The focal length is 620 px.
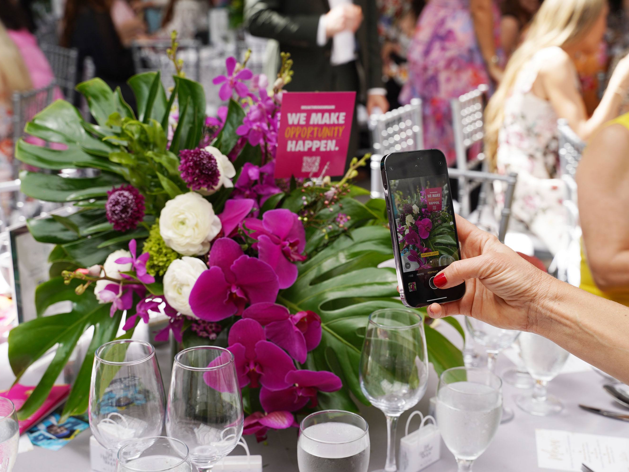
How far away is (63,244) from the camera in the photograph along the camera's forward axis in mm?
1013

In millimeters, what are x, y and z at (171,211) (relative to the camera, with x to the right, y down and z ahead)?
(-209, -36, 905)

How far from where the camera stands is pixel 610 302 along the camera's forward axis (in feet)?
2.86

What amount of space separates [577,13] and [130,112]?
201cm

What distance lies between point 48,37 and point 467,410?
574 centimetres

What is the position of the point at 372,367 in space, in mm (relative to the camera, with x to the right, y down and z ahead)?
(78, 176, 826)

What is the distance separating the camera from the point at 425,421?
998 millimetres

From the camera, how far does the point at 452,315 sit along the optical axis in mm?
1036

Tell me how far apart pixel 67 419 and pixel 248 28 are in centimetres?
190

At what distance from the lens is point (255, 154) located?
3.43ft

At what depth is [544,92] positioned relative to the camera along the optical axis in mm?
2528

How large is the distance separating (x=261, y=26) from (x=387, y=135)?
68cm

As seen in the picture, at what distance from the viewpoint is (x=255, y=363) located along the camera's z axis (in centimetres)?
87

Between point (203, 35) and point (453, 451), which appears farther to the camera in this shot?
point (203, 35)

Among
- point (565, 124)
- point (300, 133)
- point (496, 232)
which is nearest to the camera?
point (300, 133)

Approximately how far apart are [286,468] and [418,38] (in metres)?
3.46

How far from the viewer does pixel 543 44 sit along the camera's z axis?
254 centimetres

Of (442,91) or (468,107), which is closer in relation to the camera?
(468,107)

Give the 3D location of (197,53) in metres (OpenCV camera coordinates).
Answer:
(-0.84, -1.31, 4.45)

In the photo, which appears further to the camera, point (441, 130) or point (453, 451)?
point (441, 130)

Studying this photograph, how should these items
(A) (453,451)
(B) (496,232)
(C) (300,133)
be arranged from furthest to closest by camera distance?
(B) (496,232) → (C) (300,133) → (A) (453,451)

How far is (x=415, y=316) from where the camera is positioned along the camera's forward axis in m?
0.87

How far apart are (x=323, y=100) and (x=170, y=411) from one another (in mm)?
558
